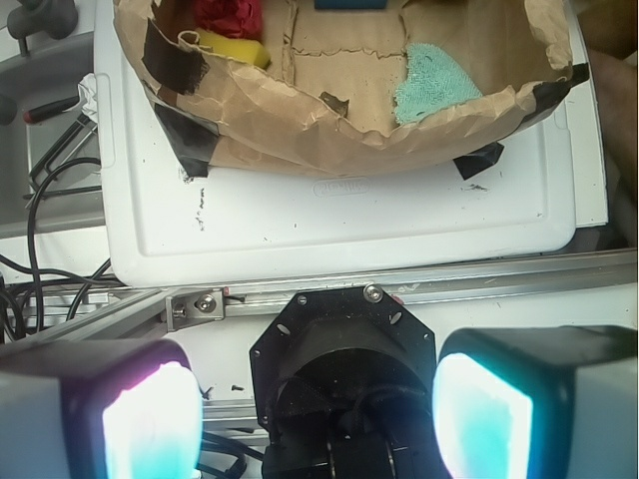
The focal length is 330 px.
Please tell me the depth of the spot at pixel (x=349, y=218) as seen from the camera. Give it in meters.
0.288
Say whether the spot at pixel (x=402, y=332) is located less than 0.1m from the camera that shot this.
No.
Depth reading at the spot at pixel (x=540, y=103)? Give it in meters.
0.159
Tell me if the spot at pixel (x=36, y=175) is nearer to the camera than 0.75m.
Yes.
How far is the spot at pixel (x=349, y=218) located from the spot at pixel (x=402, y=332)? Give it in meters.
0.107
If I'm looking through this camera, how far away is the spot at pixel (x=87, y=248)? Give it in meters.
0.321
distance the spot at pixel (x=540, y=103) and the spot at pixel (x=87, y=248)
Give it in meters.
0.383
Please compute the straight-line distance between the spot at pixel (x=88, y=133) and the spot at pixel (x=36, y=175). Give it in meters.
0.086
